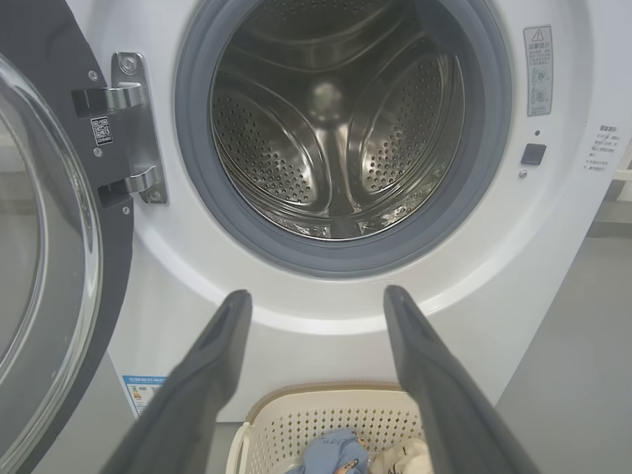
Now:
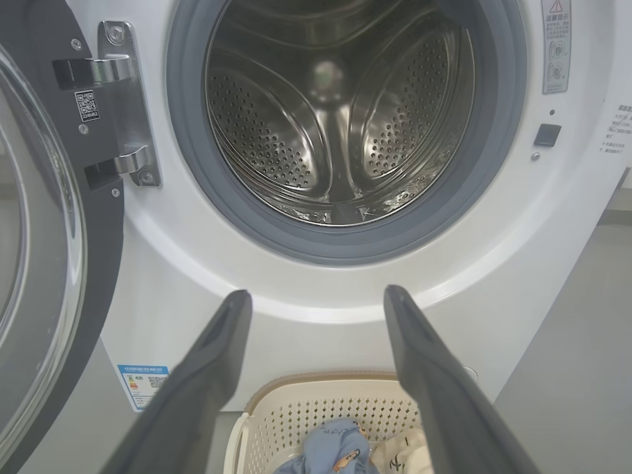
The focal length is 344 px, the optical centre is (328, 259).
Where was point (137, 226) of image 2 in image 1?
[144, 241]
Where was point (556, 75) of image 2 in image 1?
[540, 98]
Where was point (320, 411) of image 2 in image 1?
[319, 421]
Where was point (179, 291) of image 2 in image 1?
[183, 303]
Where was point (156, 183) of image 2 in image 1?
[164, 201]
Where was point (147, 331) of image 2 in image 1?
[151, 342]
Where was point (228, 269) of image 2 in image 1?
[231, 282]
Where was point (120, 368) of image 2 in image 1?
[125, 378]
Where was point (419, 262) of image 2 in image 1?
[414, 275]
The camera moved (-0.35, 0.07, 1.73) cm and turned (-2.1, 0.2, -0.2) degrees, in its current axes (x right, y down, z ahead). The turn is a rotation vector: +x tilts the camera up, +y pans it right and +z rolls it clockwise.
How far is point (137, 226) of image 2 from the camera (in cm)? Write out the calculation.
In image 1: (144, 241)
Lens distortion: small
Without the rotation = (144, 241) rotated by (2.1, -0.2, 0.2) degrees = (142, 228)
Shift in x = 142 − 137 = 5 px, too small to triangulate
Depth by eye ≈ 36.7 cm
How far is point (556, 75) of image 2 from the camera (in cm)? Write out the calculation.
In image 1: (540, 98)
Lens distortion: too large to triangulate
Depth by eye ≈ 31.8 cm
